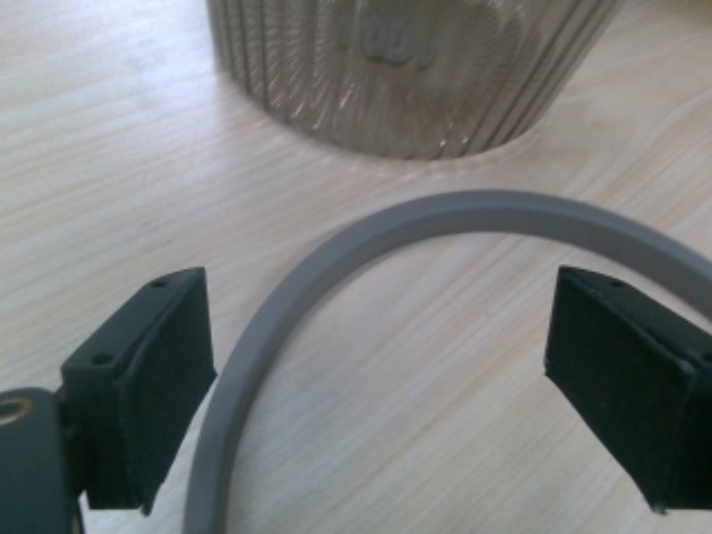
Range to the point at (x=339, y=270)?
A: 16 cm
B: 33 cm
A: 16 cm
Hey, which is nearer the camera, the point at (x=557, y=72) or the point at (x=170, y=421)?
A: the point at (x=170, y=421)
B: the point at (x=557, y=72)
A: the point at (x=170, y=421)
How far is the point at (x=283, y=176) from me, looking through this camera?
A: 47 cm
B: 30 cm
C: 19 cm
C: 19 cm
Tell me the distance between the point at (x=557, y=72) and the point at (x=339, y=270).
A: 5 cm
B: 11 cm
B: 11 cm
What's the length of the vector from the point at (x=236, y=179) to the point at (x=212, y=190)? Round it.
1 cm.
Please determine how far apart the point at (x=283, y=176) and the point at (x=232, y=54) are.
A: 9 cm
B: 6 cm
B: 6 cm
